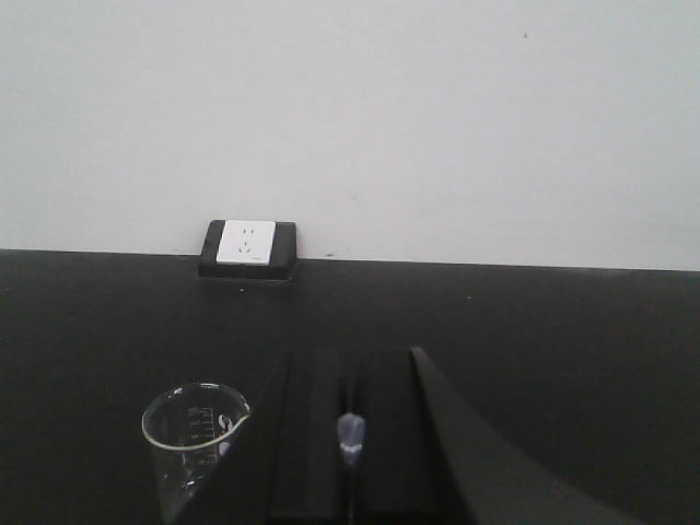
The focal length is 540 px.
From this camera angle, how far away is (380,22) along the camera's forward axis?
30.74 inches

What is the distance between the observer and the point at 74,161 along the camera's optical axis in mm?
891

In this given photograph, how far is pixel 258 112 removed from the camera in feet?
2.755

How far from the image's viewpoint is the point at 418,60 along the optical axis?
79.6 centimetres

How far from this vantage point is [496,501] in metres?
0.066

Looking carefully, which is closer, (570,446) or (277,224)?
(570,446)

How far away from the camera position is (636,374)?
24.18 inches

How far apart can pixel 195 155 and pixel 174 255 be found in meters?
0.184

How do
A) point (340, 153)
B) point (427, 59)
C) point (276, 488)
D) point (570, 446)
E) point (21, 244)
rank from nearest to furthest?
point (276, 488), point (570, 446), point (427, 59), point (340, 153), point (21, 244)

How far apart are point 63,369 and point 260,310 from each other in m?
0.248

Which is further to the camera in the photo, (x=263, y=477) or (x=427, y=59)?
(x=427, y=59)

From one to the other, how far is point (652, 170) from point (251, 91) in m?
0.627

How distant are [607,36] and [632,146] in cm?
16.7

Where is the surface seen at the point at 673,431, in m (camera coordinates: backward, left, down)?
(-0.525, -0.312, 0.181)

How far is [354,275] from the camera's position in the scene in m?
0.864

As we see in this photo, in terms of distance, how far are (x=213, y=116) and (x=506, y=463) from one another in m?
0.838

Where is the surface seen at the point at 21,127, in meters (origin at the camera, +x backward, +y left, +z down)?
(-0.876, 0.532, -0.191)

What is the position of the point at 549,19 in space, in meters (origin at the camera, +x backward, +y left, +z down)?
(-0.764, -0.280, -0.319)

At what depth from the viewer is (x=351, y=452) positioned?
0.085 meters

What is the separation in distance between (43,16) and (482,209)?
0.734 meters

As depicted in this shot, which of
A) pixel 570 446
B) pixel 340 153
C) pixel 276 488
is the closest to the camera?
pixel 276 488

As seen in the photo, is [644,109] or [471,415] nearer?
[471,415]

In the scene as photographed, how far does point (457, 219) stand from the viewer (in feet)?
2.903
